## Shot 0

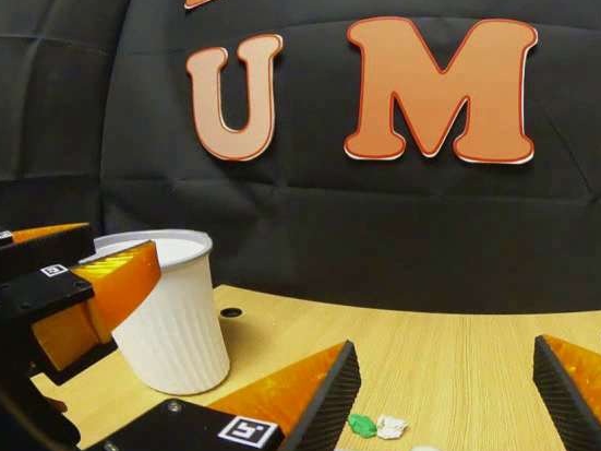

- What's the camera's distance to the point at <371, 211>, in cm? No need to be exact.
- 59 cm
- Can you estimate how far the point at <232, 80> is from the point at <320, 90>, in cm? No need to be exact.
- 19 cm
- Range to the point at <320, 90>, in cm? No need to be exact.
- 56 cm
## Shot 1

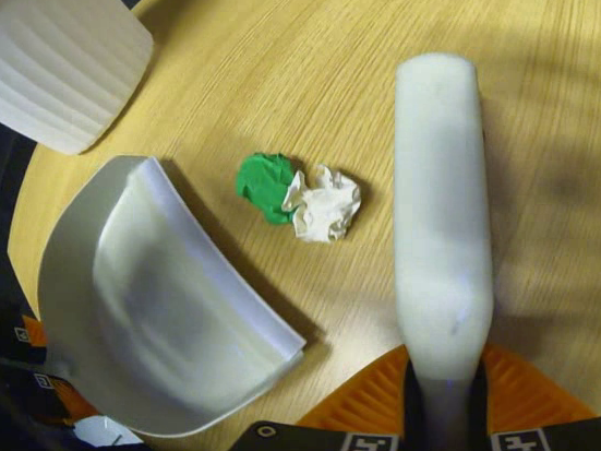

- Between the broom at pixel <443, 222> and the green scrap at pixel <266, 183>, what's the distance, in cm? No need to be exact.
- 12 cm
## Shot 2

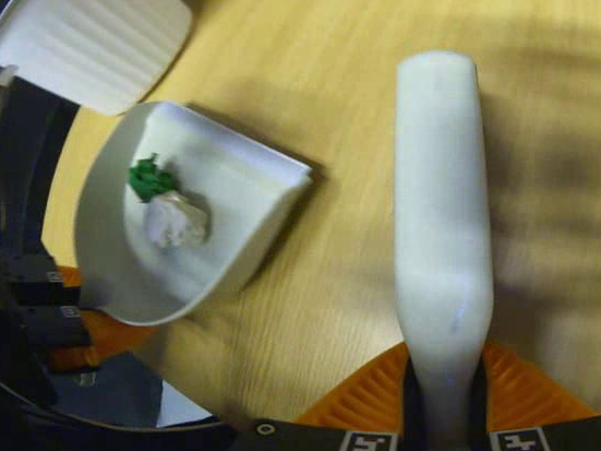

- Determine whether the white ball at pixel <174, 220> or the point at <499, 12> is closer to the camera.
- the point at <499, 12>
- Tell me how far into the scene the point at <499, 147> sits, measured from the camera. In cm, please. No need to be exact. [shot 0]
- 45 cm
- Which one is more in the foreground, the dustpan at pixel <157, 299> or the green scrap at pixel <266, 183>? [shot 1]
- the green scrap
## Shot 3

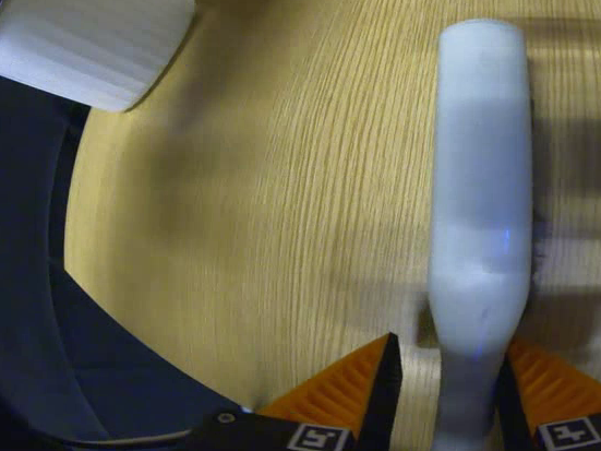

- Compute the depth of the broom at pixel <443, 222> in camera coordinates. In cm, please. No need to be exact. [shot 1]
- 10 cm
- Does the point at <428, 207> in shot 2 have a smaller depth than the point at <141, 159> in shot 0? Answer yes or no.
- yes
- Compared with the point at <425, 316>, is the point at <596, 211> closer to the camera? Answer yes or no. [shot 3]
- yes
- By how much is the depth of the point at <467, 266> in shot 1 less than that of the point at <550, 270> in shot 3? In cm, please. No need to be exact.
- 3 cm
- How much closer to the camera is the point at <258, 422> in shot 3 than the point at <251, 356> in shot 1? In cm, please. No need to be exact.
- 11 cm
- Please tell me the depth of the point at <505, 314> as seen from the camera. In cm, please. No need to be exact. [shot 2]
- 13 cm
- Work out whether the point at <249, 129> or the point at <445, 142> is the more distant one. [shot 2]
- the point at <249, 129>
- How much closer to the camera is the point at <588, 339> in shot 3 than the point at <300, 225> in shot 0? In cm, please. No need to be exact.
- 55 cm
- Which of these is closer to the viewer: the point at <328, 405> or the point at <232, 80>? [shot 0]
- the point at <328, 405>
